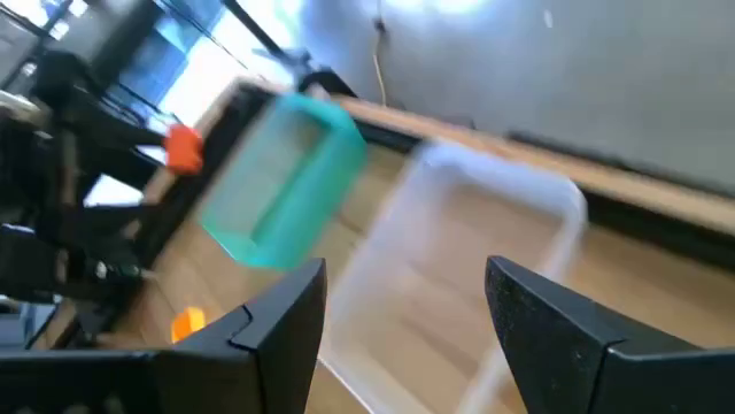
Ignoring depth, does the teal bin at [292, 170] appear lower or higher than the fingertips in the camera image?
higher

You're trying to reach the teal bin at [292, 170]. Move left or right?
left

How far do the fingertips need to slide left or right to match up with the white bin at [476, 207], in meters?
0.076 to the right

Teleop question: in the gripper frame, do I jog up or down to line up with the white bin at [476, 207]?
down

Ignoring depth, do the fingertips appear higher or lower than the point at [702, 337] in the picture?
higher

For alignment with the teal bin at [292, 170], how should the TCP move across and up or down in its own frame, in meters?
0.118 to the left / 0.069 down

